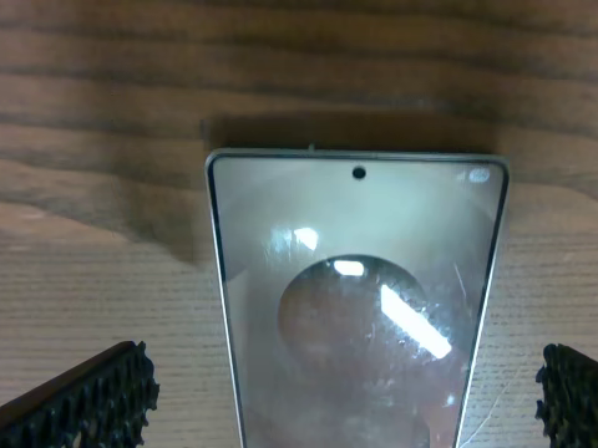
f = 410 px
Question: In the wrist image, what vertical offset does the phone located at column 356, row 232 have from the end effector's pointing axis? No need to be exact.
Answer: 2 cm up

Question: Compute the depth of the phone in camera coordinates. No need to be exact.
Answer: 11 cm

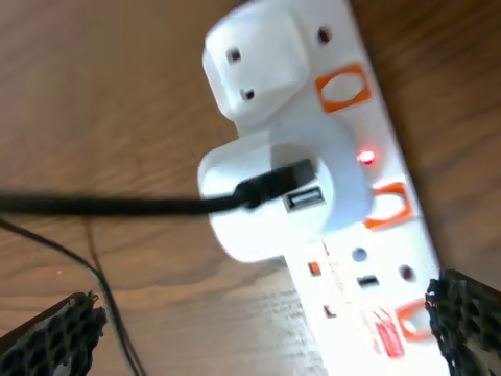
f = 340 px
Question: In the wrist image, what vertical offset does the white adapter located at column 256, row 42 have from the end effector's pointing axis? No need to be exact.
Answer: 7 cm up

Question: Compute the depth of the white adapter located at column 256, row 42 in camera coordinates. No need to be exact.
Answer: 15 cm

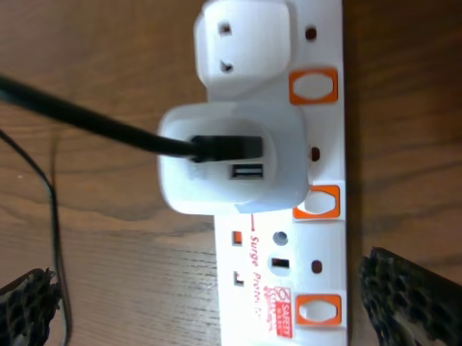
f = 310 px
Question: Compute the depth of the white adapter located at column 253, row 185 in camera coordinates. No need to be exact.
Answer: 12 cm

